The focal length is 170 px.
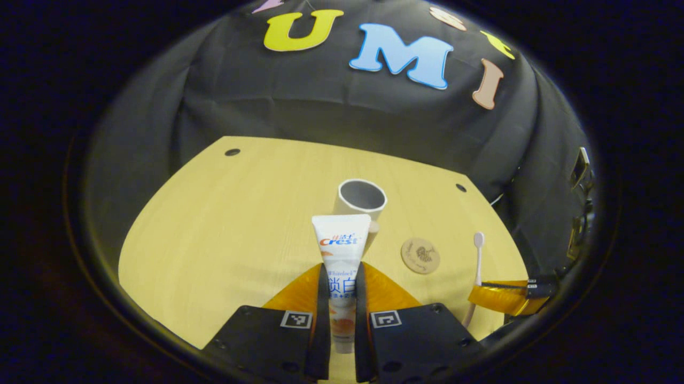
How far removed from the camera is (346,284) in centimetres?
11.5

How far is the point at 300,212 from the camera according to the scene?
35.5cm

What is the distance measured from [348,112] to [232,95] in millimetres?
516

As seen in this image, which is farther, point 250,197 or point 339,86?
point 339,86

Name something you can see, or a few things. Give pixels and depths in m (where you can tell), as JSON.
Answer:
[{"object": "black cloth wall", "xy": [320, 106], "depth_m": 0.557}, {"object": "light wooden desktop", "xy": [224, 224], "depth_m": 0.282}, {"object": "white cup", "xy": [360, 199]}, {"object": "white toothpaste tube", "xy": [341, 240], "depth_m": 0.117}]

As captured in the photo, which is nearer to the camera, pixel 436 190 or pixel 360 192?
pixel 360 192

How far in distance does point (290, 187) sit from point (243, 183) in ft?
0.429

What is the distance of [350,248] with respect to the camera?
0.117 metres

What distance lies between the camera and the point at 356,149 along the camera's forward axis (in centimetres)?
68.5

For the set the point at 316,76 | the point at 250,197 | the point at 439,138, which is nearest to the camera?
the point at 250,197

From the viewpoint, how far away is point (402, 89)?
46.1 cm

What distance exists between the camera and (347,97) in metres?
0.521

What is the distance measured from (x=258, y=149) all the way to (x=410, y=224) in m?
0.582

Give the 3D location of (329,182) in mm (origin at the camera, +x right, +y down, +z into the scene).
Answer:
(-32, -47, 465)

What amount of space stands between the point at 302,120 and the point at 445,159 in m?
0.648

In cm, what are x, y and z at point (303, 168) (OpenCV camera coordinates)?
(-11.4, -10.0, 50.1)

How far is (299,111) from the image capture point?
1.885 ft

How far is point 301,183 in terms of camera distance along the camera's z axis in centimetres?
43.9
